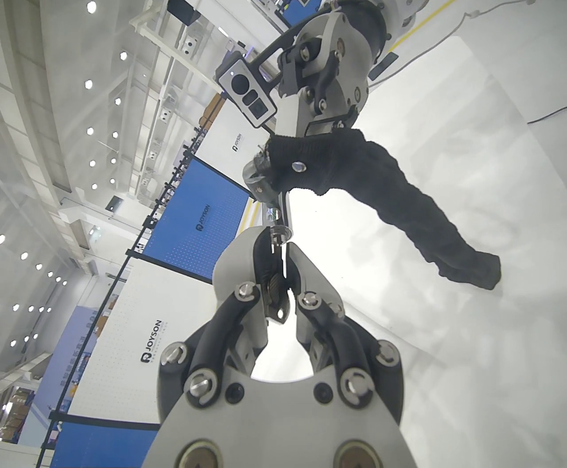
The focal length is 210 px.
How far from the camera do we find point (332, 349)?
0.233 ft

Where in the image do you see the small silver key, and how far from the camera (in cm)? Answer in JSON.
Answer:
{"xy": [277, 283], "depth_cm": 11.6}

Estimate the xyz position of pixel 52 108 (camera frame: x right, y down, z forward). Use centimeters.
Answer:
(-347.0, -205.6, 291.2)

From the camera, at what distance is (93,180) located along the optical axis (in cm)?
476.0

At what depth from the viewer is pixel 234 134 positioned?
3.197m

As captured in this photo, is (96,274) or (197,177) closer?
(197,177)

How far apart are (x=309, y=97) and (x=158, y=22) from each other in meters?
5.295

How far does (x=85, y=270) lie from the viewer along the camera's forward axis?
5343 millimetres

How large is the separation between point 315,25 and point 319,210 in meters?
0.368

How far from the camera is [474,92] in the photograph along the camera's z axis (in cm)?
29.5

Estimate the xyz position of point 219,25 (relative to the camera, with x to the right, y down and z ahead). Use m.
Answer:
(-0.946, -3.448, 3.152)

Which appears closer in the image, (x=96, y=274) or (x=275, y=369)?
(x=275, y=369)

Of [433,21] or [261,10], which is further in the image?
[261,10]

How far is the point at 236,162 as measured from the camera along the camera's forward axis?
3.170m

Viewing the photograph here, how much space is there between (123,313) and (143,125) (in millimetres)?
4535

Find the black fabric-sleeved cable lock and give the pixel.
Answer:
(385,200)

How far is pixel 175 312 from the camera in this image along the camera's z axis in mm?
2322

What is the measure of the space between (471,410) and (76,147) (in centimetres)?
577.7

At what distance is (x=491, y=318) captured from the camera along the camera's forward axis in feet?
0.626
